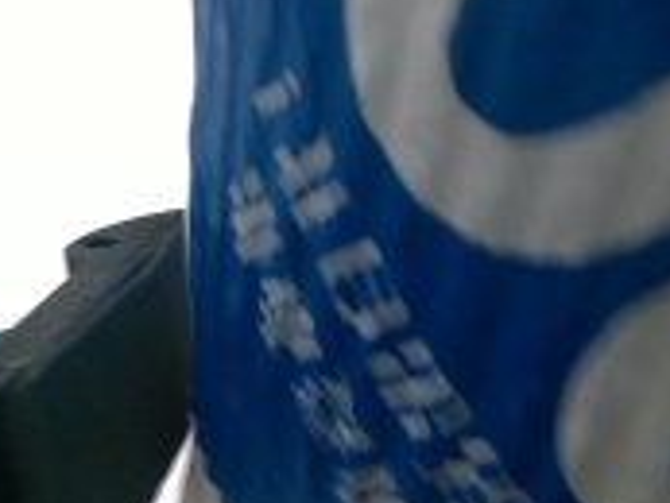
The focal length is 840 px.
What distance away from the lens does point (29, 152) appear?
0.312 metres

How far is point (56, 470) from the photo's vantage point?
0.237ft

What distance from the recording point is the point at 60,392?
0.073 meters

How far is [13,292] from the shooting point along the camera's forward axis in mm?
252

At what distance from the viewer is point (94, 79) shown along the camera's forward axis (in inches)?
14.19

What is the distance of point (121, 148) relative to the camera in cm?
31.8

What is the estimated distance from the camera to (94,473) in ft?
0.256

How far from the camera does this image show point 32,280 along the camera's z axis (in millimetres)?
256

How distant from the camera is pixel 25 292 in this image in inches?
9.94
